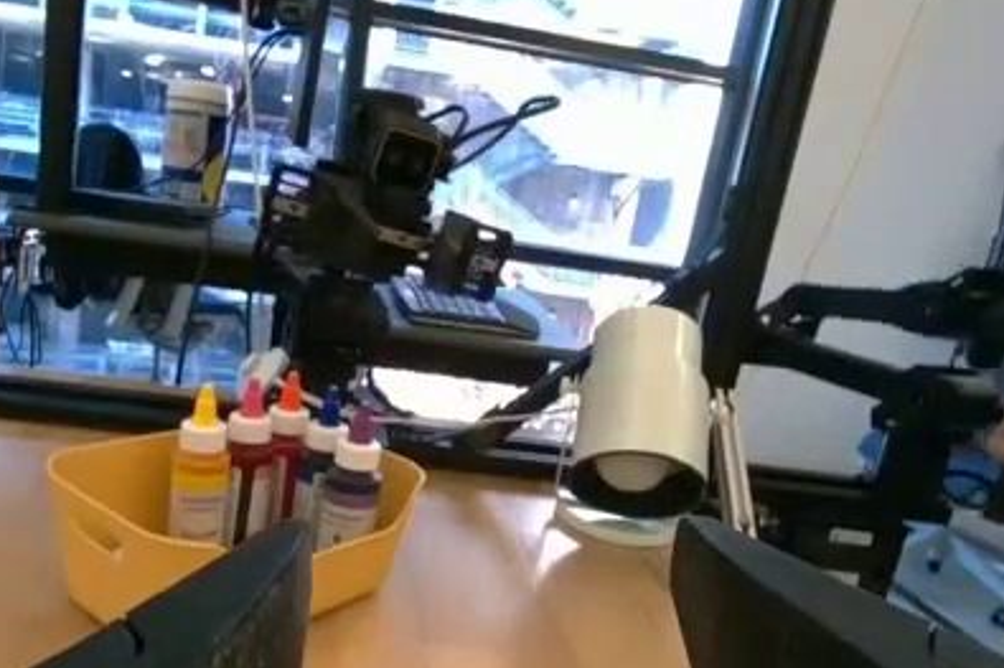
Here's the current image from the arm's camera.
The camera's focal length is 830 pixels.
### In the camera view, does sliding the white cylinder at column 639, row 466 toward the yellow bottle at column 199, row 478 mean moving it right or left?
Left.

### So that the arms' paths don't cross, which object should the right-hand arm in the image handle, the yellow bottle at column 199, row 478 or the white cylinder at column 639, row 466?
The white cylinder.

